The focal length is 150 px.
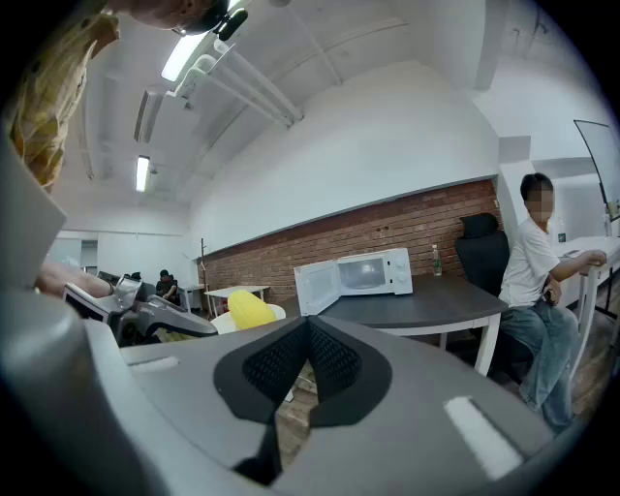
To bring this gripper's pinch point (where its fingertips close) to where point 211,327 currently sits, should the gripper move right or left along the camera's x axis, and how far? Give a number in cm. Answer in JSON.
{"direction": "left", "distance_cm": 13.4}

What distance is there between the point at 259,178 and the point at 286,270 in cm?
132.0

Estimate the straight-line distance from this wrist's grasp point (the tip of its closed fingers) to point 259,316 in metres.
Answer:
0.138

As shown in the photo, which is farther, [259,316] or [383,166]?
[383,166]

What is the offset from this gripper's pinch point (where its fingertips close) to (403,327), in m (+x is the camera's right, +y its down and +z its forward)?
(0.346, 0.247, 0.334)

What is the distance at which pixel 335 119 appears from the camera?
4.245 feet

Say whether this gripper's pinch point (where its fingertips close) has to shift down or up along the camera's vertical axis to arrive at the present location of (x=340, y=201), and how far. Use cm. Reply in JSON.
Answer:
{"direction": "up", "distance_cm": 45.3}

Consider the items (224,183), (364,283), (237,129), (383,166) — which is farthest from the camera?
(224,183)

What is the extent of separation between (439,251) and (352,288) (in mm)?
812

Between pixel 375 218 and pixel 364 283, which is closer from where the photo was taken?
pixel 364 283

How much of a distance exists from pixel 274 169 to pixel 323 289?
5.401ft

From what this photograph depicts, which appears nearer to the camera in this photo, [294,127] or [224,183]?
[294,127]

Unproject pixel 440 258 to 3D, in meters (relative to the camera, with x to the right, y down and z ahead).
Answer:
(1.053, 0.101, 0.957)

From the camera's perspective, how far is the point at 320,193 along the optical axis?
1394 mm

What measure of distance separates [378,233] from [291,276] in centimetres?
108.6

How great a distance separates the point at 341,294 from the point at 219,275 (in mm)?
2780

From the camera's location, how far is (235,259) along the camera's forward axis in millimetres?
2365

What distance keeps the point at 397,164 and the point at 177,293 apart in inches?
195.73

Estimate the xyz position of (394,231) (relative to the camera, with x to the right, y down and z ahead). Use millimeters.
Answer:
(728, -127, 1160)

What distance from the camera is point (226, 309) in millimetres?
2135

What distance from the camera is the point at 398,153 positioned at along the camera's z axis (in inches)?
39.73

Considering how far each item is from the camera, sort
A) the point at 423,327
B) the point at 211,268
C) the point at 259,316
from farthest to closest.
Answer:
the point at 211,268
the point at 423,327
the point at 259,316

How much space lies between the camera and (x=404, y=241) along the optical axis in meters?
1.117

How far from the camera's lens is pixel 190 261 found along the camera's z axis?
347.6 centimetres

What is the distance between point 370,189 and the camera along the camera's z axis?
3.766 feet

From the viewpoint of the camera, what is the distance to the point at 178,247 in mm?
3284

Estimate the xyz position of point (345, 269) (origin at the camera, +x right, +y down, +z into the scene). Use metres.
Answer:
(0.233, 0.161, 0.953)
